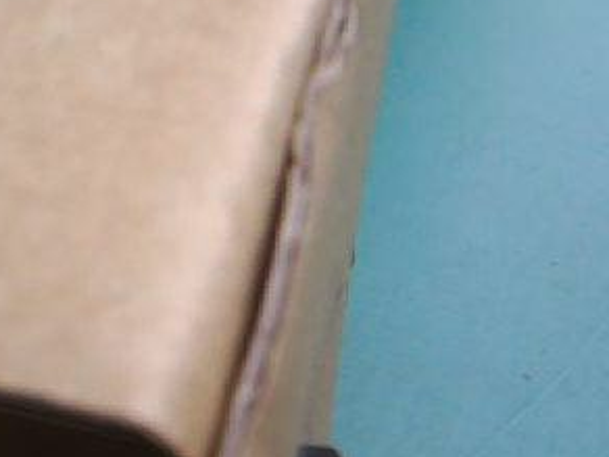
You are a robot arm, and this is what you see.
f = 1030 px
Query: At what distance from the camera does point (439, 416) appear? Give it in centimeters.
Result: 26.4
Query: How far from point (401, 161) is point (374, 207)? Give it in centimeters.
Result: 2.0
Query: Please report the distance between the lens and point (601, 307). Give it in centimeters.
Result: 28.7
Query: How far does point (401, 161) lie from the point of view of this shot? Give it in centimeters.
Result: 31.7
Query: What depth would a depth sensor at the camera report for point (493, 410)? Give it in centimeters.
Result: 26.6
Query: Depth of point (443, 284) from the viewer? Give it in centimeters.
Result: 28.8
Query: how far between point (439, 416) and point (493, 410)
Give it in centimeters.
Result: 1.4
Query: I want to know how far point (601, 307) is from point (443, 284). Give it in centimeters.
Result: 4.3
